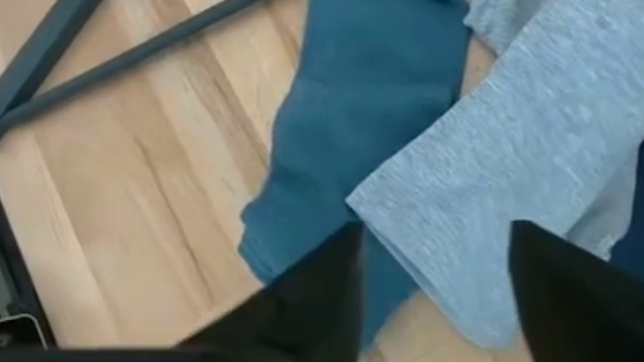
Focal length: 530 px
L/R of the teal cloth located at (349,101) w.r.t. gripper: left
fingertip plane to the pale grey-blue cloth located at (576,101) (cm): 10
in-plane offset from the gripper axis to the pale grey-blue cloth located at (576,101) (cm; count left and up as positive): (-6, 0)
